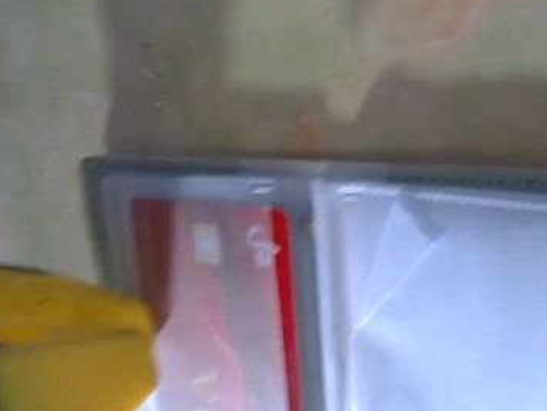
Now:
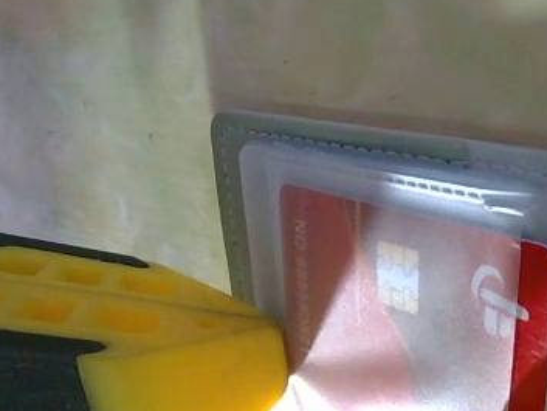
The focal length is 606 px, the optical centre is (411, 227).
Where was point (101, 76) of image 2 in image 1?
out of view
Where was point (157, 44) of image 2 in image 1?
[26, 129]
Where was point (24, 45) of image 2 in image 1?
out of view
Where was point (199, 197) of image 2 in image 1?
[57, 230]
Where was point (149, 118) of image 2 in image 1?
[21, 179]
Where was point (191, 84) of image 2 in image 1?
[50, 154]
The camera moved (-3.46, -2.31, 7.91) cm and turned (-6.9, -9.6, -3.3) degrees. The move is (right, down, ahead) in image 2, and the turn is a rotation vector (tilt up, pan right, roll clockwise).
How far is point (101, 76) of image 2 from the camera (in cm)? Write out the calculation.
Same point in image 1: out of view, so can't triangulate
Depth ~ 14.6 cm
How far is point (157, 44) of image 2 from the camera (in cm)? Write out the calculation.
Same point in image 1: (26, 129)
Lens distortion: too large to triangulate
Depth ~ 12.8 cm
